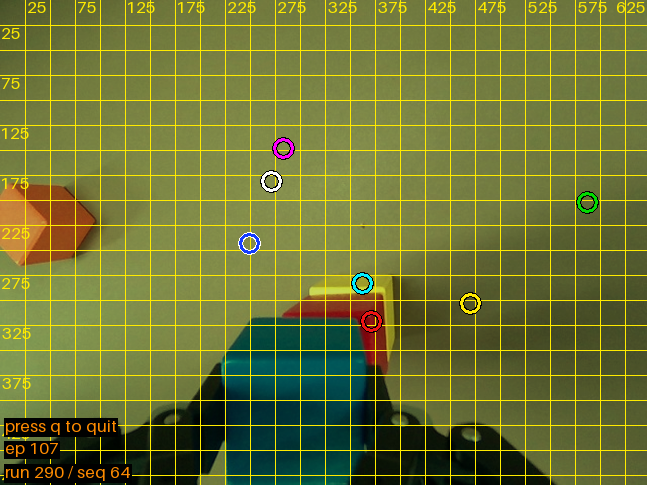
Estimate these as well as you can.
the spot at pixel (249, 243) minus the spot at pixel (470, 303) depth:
1.7 inches.
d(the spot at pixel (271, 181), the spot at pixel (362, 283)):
4.4 inches.
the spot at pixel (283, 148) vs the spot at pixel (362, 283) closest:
The spot at pixel (362, 283).
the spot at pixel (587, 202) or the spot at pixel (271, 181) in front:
The spot at pixel (587, 202).
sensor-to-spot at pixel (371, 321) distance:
7.6 inches.
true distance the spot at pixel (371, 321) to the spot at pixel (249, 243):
6.1 inches.
